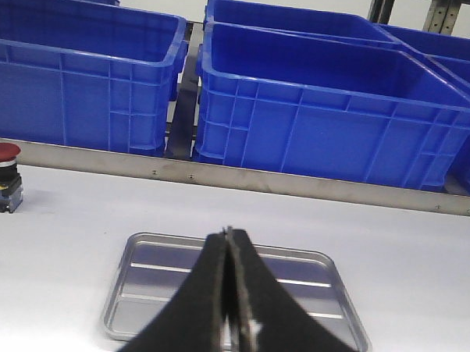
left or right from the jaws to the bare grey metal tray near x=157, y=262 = left
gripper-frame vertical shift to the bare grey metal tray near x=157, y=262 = 18.1 cm down
